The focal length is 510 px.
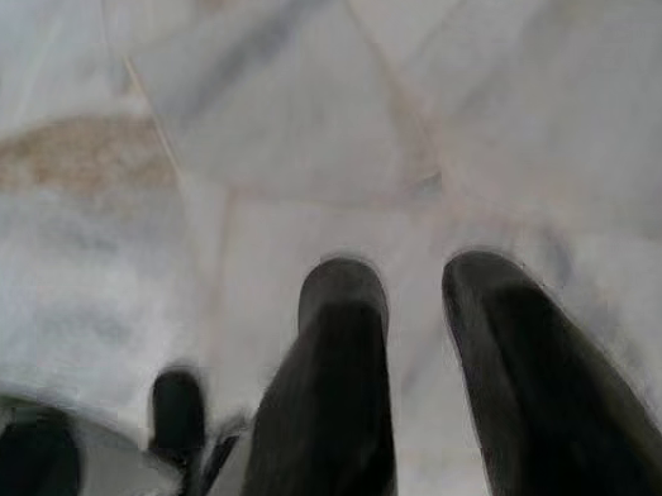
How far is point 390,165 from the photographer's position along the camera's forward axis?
0.667 meters

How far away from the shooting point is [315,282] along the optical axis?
0.097m

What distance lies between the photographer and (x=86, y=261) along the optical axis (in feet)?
2.243

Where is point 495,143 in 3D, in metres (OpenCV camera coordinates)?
(0.216, -0.137, 0.661)

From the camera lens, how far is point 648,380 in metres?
0.621

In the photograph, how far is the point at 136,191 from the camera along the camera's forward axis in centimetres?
68.7

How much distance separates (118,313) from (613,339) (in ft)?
2.101

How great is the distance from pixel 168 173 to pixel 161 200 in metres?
0.037

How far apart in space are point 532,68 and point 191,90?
17.97 inches

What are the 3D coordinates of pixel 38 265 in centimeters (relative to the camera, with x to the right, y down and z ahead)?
(-38.4, 2.3, 68.9)

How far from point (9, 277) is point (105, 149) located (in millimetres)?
210

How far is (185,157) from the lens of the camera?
2.252ft

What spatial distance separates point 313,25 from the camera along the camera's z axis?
2.276ft

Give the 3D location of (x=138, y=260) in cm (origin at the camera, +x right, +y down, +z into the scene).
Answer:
(-25.0, 1.6, 67.8)

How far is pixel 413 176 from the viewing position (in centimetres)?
66.3

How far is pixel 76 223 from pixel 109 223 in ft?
0.145

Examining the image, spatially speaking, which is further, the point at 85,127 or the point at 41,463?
the point at 85,127

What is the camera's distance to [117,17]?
0.716m

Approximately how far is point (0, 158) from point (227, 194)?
0.312 metres
